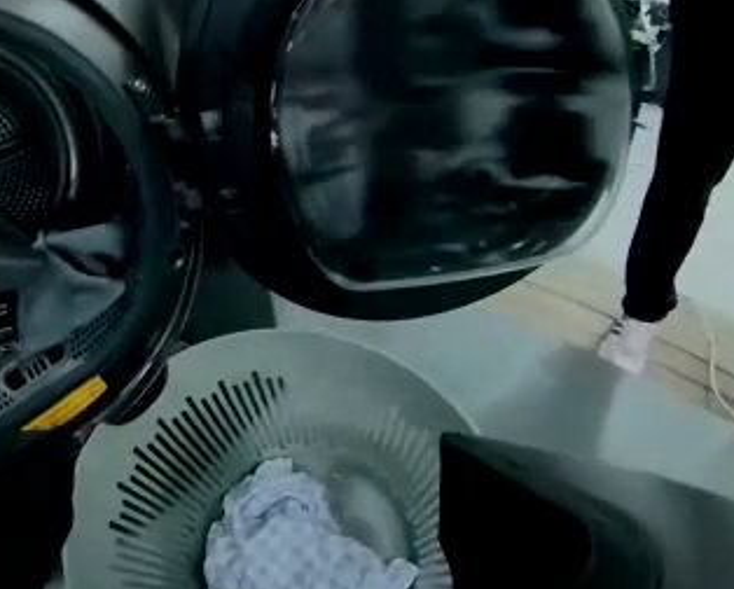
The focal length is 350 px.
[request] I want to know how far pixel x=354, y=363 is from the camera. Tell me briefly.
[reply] Around 353 mm.
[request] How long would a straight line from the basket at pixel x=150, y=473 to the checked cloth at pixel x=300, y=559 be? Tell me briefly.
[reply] That's roughly 202 mm.
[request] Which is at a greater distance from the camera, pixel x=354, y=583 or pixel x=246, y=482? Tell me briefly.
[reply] Pixel x=246, y=482 is the more distant one.
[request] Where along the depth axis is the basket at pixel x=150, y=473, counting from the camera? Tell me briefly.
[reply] It's about 316 mm away.
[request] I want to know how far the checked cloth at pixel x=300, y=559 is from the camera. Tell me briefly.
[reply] It's 363 mm away.
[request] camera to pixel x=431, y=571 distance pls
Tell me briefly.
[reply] Somewhere near 353 mm.
